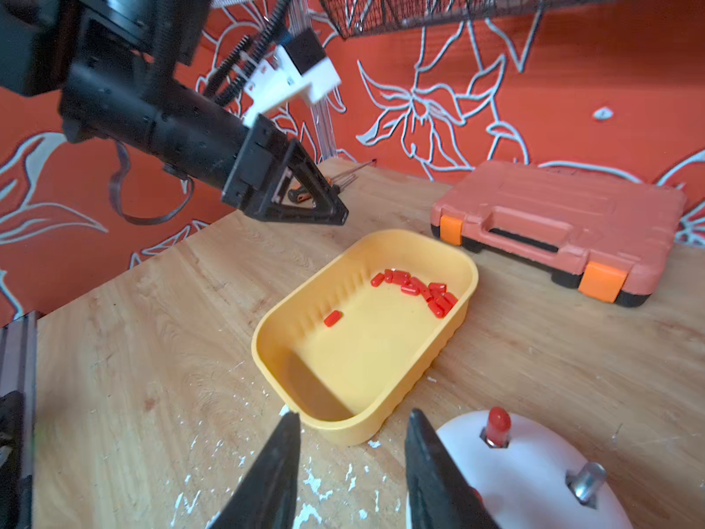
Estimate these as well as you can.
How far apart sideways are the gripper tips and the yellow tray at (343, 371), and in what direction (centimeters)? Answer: left 1.4
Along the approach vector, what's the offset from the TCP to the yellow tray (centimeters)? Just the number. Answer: 18.7
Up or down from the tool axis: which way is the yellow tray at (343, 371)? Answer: down
